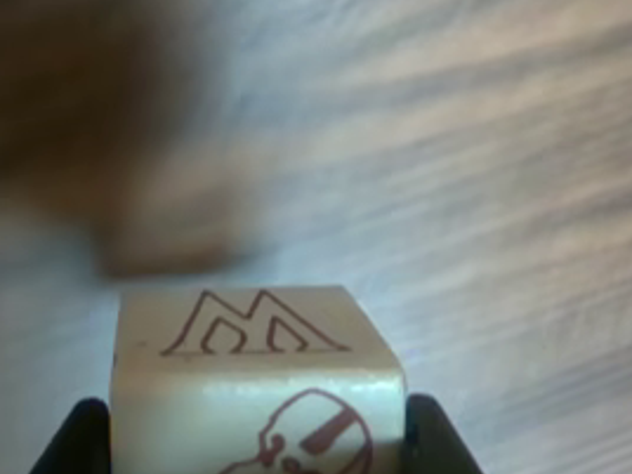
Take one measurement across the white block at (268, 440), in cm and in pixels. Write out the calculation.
Physical span ≈ 3.0 cm
Endpoints: (112, 440), (399, 440)
Span in the image = 399 - 112 = 287 px
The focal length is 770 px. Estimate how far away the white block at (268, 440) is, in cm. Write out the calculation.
Depth = focal length * physical span / span in the image = 770 * 3.0 / 287 = 8.0 cm
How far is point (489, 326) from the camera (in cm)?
14.2
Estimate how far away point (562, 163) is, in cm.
13.4
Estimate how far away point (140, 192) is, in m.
0.120
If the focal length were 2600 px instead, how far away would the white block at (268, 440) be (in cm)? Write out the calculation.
Depth = focal length * physical span / span in the image = 2600 * 3.0 / 287 = 27.2 cm
